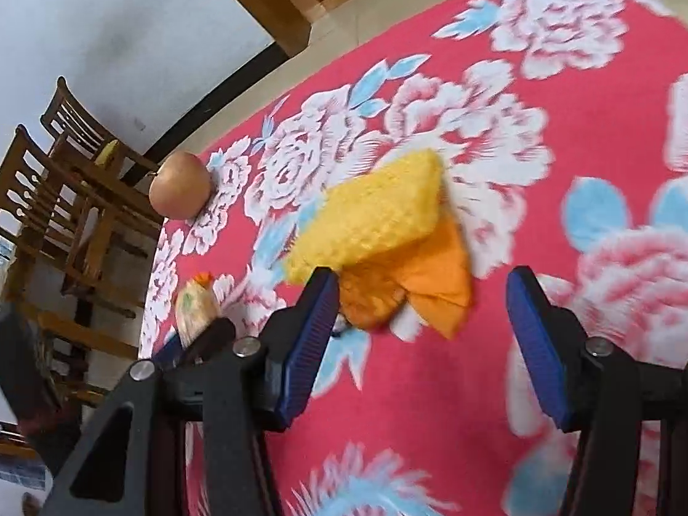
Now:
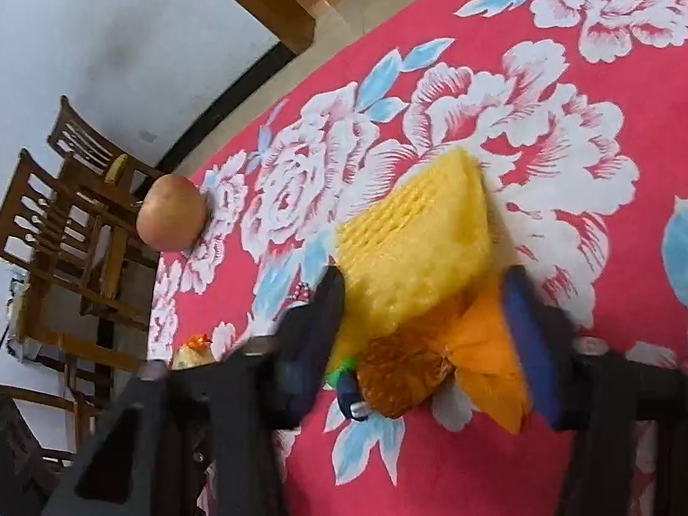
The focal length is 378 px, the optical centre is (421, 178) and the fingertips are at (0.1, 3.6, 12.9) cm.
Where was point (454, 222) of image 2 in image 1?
[418, 195]
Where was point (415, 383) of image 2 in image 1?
[379, 303]
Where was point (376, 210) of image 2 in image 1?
[358, 183]
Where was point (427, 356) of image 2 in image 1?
[388, 283]
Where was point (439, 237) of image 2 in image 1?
[405, 205]
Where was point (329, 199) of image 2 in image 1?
[322, 174]
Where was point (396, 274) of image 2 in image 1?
[369, 228]
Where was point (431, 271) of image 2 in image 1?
[396, 226]
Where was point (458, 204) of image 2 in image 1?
[422, 183]
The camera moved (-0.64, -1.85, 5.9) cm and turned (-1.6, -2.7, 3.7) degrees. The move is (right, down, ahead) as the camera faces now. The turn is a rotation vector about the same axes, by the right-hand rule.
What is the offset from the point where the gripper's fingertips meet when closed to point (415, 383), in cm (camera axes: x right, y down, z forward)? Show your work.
Match in image 1: (379, 303)
Lens distortion: too large to triangulate
Depth ≈ 12.0 cm
Right of the camera ≈ -0.2 cm
Down from the camera ≈ 7.2 cm
From the fingertips = (right, down, depth) − fingertips = (-0.2, 7.2, 12.0) − (0.1, 3.6, 12.9) = (-0.3, 3.6, -0.9) cm
Would the fingertips close on that exact spot? no
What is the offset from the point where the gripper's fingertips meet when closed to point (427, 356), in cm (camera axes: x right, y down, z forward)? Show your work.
Match in image 1: (388, 283)
Lens distortion: too large to triangulate
Depth ≈ 12.4 cm
Right of the camera ≈ 0.2 cm
Down from the camera ≈ 6.3 cm
From the fingertips = (right, down, depth) − fingertips = (0.2, 6.3, 12.4) − (0.1, 3.6, 12.9) = (0.1, 2.7, -0.5) cm
Would the fingertips close on that exact spot? no
